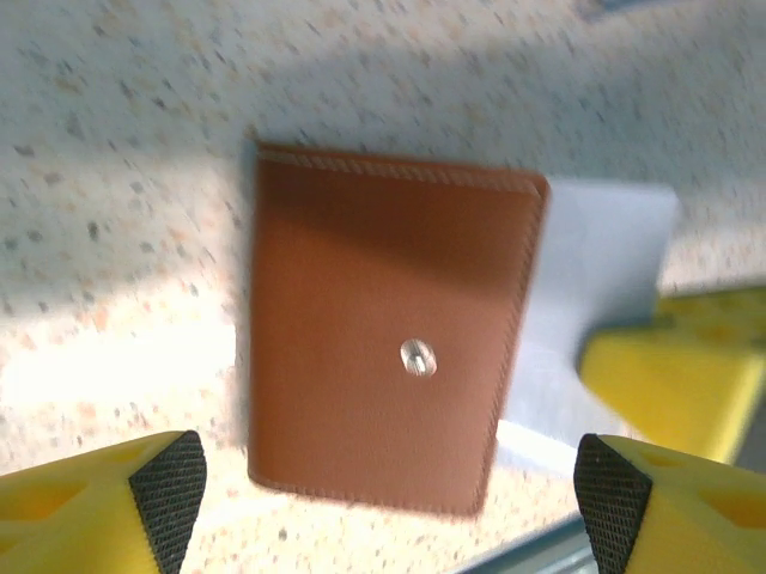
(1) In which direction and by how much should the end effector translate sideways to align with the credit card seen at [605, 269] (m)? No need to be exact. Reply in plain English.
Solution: Relative to the jaws, the side-to-side position of the credit card seen at [605, 269] is 0.05 meters right.
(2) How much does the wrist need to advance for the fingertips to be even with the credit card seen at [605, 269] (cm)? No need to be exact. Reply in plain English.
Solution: The forward distance from the fingertips along the tool axis to the credit card seen at [605, 269] is 4 centimeters.
